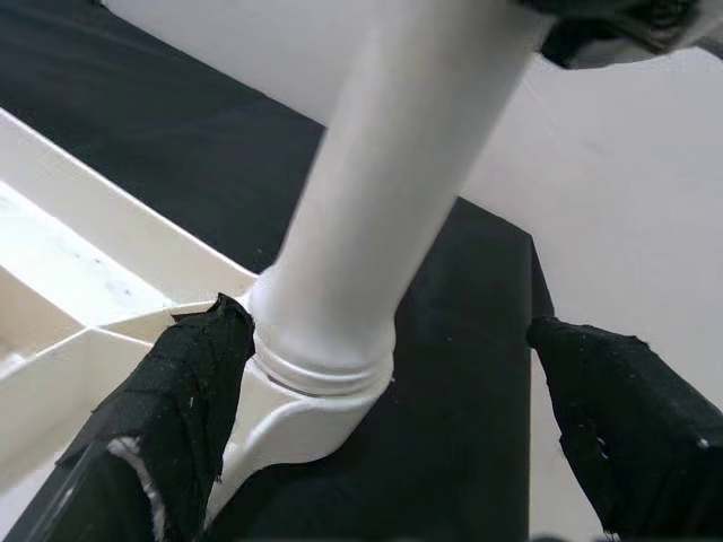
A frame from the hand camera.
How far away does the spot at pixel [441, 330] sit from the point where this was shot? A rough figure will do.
Around 336 mm.
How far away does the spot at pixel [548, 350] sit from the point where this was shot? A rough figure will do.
Around 98 mm.
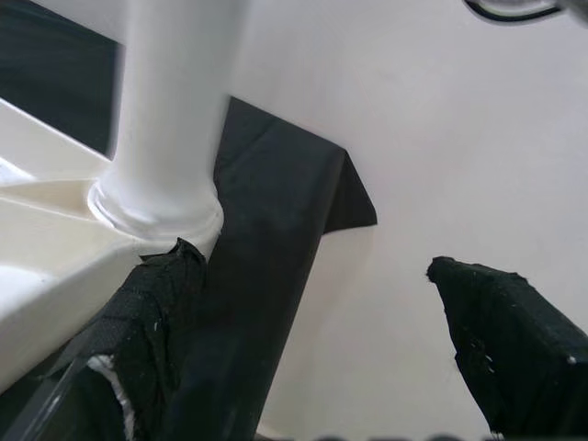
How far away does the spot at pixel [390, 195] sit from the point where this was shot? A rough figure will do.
Around 490 mm.
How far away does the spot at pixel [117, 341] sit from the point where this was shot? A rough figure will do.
Around 61 mm.
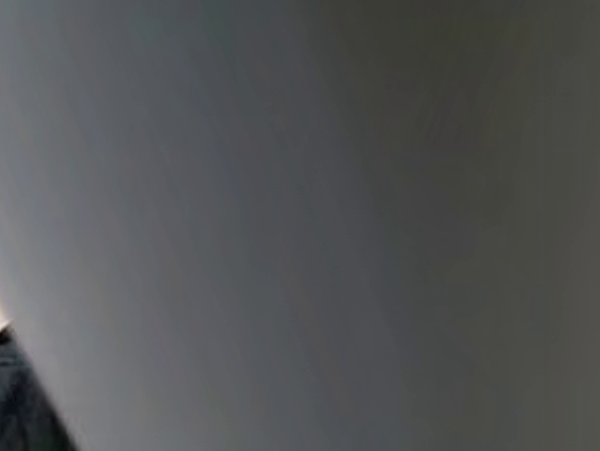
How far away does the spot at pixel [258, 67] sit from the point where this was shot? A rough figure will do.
Around 47 mm.
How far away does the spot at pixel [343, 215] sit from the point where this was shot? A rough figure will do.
Around 49 mm.
